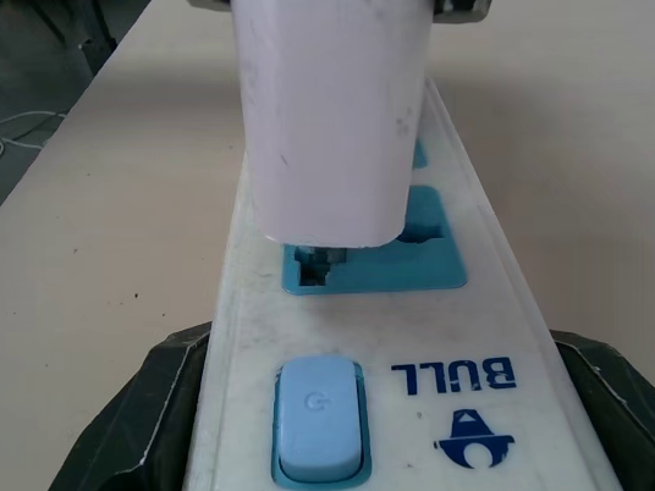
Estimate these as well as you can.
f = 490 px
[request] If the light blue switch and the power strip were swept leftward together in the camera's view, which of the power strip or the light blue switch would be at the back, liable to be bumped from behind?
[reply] The power strip.
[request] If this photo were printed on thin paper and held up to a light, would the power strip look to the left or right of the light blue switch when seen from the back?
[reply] Left.
